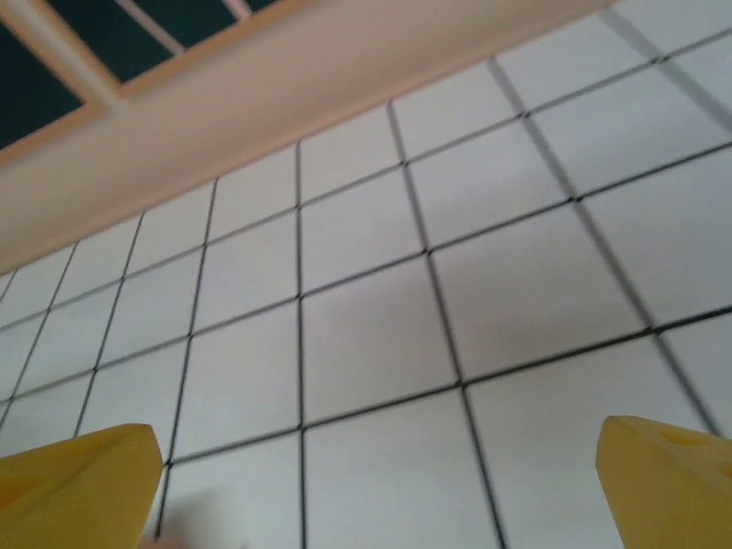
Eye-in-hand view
The camera sees the point at x=106, y=26 at a depth of 40 cm.
The camera sees the point at x=603, y=363 at a depth of 23 cm.
The camera sees the point at x=446, y=398 at a depth of 25 cm.
The camera sees the point at x=419, y=82 at a depth of 44 cm.
The camera sees the point at x=104, y=488 at a depth of 8 cm.
The camera sees the point at x=45, y=207 at a depth of 53 cm.
The depth of the point at x=643, y=128 is 30 cm.
